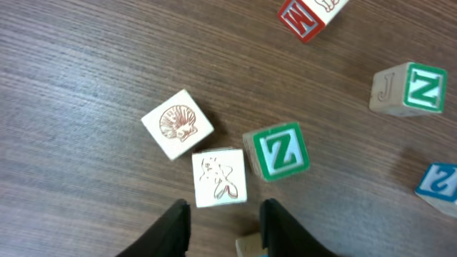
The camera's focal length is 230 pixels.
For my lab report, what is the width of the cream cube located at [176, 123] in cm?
3.0 centimetres

